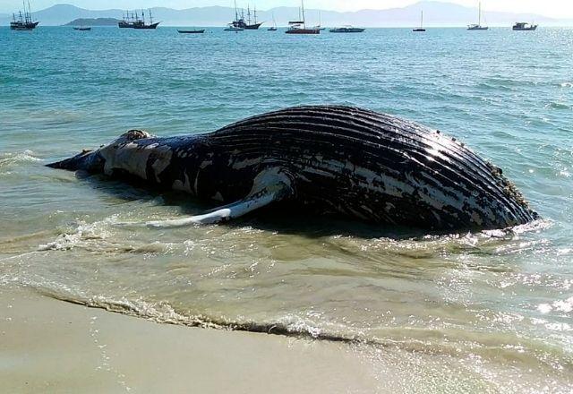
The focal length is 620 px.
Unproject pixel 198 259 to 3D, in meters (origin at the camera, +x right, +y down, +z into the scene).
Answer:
(-0.84, 0.59, 5.87)

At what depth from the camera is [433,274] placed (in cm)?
562

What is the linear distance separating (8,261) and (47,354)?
2144 mm

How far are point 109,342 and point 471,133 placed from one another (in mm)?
11639

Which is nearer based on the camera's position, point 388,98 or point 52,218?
point 52,218

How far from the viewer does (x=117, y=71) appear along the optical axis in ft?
124

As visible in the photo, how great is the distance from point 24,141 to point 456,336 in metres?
12.0

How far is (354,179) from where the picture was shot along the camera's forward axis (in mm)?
7082

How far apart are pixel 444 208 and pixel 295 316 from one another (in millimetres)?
2917

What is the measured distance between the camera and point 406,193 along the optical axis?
22.6 feet

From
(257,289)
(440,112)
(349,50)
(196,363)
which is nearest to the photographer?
(196,363)

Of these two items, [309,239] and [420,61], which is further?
[420,61]

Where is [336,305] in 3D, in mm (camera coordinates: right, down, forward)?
(387, 848, 4832)

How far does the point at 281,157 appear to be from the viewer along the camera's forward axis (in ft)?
24.7

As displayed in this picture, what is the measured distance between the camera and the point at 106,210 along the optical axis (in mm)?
7875

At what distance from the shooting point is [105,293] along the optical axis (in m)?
5.00

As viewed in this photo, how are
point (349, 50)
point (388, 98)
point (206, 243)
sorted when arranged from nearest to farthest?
point (206, 243) → point (388, 98) → point (349, 50)

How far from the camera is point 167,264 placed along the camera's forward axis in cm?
572

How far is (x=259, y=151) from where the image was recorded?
777 cm

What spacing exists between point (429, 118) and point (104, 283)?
13.1 meters

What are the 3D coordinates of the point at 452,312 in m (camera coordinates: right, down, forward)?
(1.27, 0.88, 4.73)

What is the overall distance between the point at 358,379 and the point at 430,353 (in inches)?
24.2

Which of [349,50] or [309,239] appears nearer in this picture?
[309,239]
